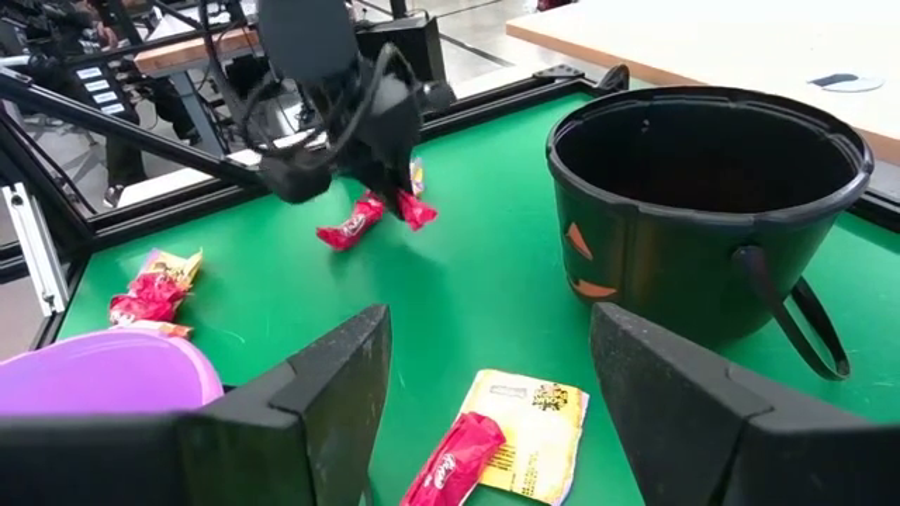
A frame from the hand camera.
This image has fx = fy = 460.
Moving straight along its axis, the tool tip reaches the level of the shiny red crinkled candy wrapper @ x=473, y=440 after 4.7 inches.
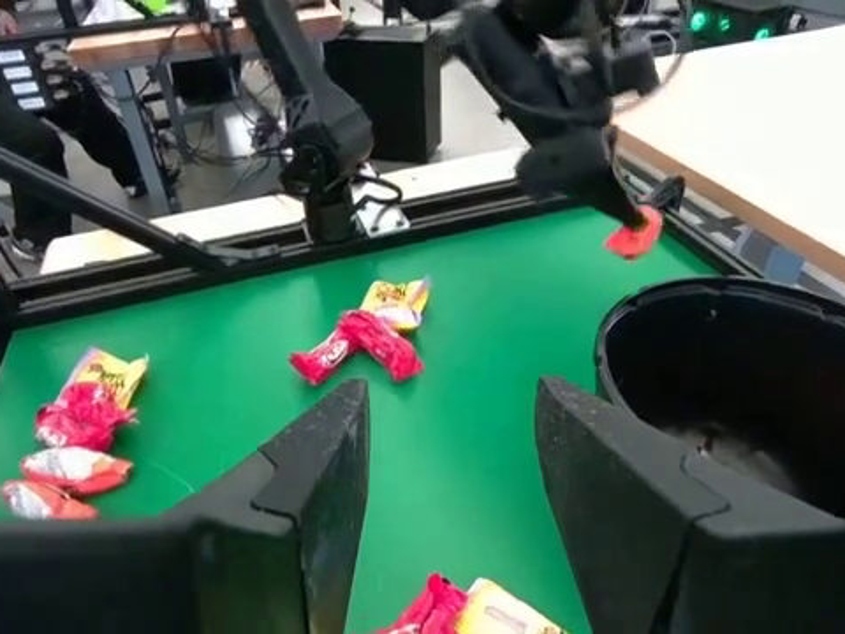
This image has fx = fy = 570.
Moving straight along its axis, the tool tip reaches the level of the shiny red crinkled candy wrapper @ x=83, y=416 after 11.8 inches.
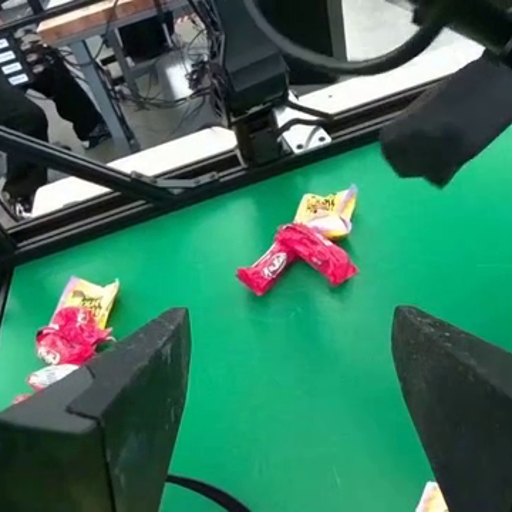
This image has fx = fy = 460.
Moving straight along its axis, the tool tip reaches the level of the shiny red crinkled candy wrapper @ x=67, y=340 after 11.3 inches.
